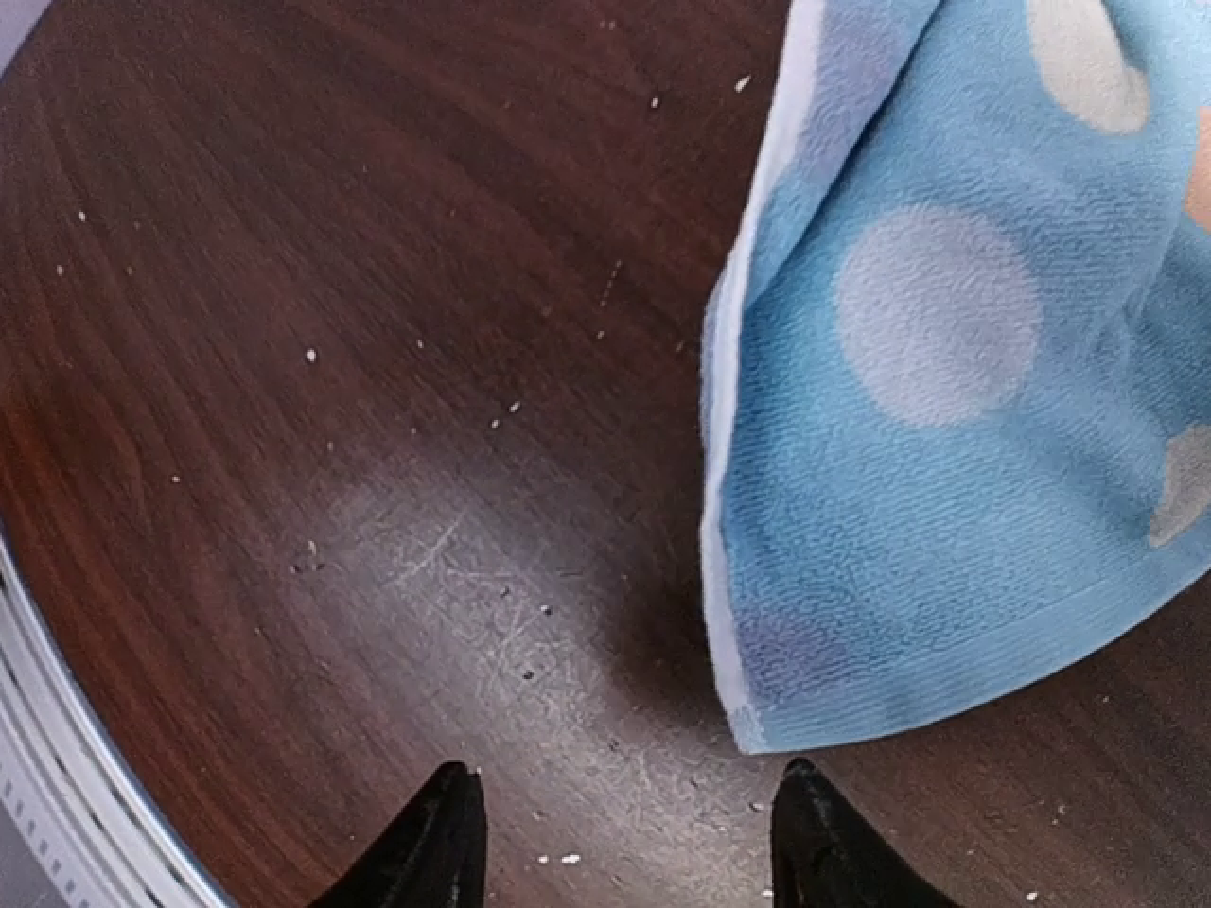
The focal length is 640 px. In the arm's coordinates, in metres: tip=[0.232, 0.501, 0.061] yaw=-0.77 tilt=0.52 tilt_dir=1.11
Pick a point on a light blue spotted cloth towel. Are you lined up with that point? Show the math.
Light blue spotted cloth towel: pixel (956, 398)
Going straight down, the gripper lands at: (658, 711)
Error right in the picture ≈ 0.065 m
Error up in the picture ≈ 0.065 m
Picture right, in the arm's axes = (cos(yaw), sin(yaw)) = (cos(-0.77), sin(-0.77)) = (0.718, -0.696)
Picture up, in the arm's axes = (-sin(yaw), cos(yaw)) = (0.696, 0.718)
Move = error right * picture right + error up * picture up = 0.065 * (0.718, -0.696) + 0.065 * (0.696, 0.718) = (0.092, 0.001) m
Target = tip + move = (0.232, 0.501) + (0.092, 0.001) = (0.324, 0.502) m
Length of the move = sqrt(0.092^2 + 0.001^2) = 0.092 m
Lined up (within 0.02 m)? 0.092 >= 0.02, so no
